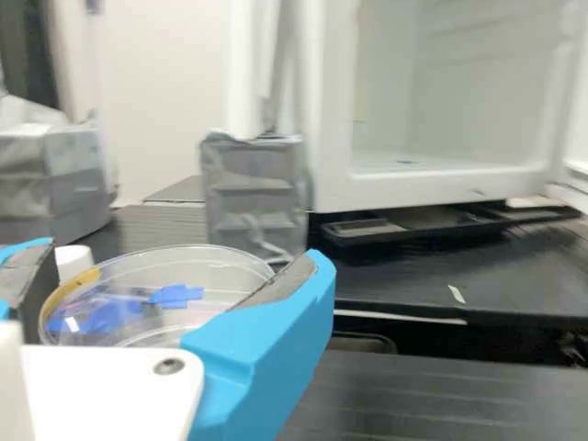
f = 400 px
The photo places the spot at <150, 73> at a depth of 1251 mm.
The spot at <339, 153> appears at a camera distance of 370 mm.
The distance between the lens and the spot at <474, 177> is 440 mm.
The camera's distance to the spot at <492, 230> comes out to 413 mm.
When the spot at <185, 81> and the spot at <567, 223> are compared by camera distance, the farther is the spot at <185, 81>.
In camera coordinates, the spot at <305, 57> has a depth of 350 mm.
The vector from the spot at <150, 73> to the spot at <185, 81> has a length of 122 mm.
